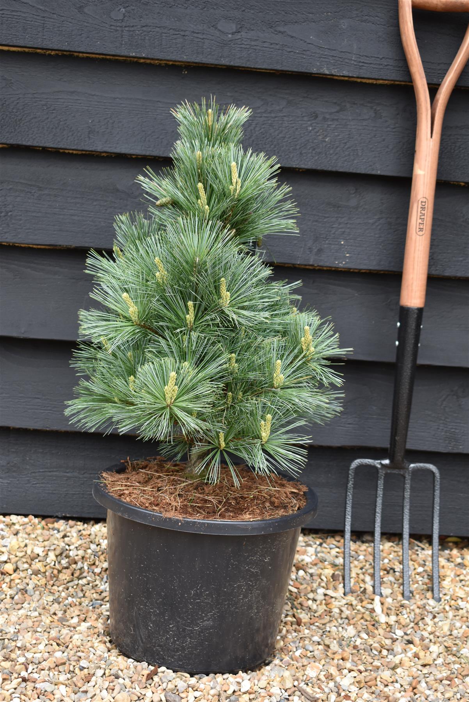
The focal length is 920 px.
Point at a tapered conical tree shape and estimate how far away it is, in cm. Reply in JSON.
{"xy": [206, 314], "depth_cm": 128.7}
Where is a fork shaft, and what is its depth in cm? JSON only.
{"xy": [404, 380], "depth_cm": 153.6}
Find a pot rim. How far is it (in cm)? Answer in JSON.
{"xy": [206, 524], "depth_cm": 124.6}
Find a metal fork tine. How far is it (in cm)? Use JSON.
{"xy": [436, 534], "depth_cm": 159.9}
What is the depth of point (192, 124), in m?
1.36
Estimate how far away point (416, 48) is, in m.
1.50
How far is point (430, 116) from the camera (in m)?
1.51
